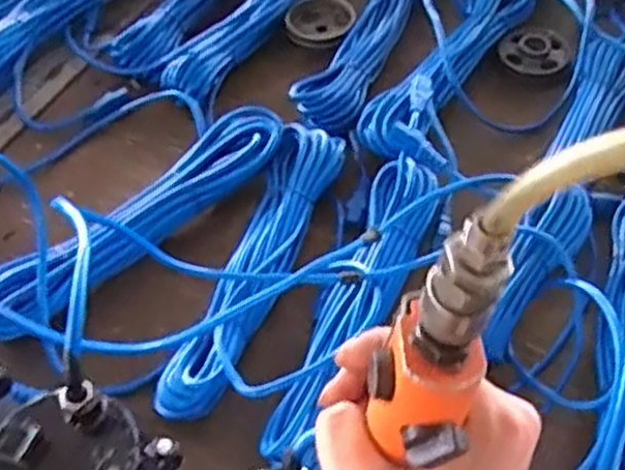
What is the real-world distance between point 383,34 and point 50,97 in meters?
0.422

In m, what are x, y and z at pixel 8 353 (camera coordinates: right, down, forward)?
(-0.284, 0.111, 0.760)

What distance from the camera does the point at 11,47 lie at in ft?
3.303

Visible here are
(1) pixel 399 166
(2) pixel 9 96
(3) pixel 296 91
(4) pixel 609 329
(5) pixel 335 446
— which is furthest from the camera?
(2) pixel 9 96

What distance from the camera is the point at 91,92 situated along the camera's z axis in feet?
3.335

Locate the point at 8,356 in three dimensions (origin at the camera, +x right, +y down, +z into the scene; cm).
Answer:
(-28.4, 11.4, 76.2)

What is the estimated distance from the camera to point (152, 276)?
81.3cm

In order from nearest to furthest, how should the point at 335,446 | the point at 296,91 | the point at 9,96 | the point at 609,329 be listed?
the point at 335,446, the point at 609,329, the point at 296,91, the point at 9,96

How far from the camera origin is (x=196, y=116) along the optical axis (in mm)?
923

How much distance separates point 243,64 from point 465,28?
0.280 meters

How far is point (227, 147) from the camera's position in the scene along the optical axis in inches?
33.38

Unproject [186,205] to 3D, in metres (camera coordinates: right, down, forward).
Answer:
(-0.128, -0.030, 0.817)

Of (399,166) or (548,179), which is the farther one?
(399,166)

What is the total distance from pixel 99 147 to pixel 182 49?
0.536 feet

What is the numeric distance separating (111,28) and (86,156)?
0.214 m

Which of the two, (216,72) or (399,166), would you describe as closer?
(399,166)

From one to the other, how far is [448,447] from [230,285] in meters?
0.482

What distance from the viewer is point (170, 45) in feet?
3.314

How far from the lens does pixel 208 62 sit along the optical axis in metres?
0.958

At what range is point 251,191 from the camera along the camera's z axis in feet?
2.726

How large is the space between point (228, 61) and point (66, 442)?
0.623 metres

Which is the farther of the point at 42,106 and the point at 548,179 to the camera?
the point at 42,106

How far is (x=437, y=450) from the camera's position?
0.909 feet
